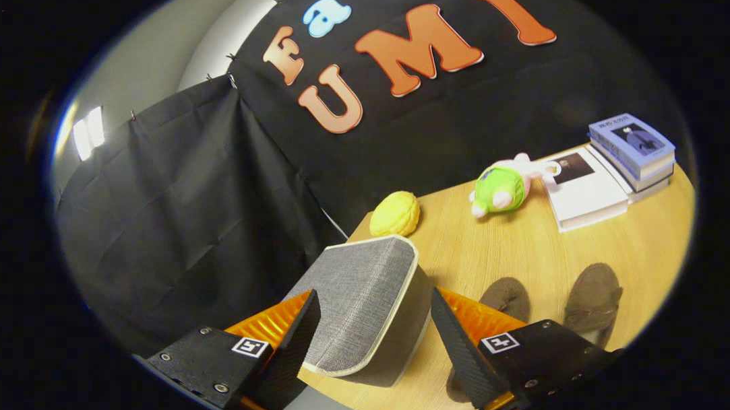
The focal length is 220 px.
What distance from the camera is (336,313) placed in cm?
24.1

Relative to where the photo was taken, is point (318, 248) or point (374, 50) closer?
point (374, 50)

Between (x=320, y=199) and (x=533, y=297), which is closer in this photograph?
(x=533, y=297)

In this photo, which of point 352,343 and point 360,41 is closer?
point 352,343

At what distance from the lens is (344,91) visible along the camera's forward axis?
0.784 meters

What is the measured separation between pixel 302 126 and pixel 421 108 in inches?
24.19

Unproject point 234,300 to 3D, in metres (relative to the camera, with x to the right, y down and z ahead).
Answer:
(-0.629, 0.524, 0.827)

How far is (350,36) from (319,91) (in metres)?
0.321

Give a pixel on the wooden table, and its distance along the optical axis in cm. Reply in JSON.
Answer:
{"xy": [544, 246], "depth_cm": 29.8}

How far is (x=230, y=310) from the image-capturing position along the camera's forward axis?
79.8 centimetres

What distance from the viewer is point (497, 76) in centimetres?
47.2

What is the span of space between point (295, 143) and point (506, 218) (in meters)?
1.053

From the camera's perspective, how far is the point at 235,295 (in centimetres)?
84.0

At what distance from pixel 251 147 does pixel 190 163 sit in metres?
0.384

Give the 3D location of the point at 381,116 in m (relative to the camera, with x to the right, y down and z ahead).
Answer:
(0.061, -0.385, 0.773)

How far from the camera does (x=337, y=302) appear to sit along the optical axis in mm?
261

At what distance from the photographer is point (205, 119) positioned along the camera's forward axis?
3.249ft

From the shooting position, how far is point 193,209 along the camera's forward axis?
2.801ft

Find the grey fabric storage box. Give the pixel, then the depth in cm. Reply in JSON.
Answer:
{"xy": [362, 303], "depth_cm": 24.0}
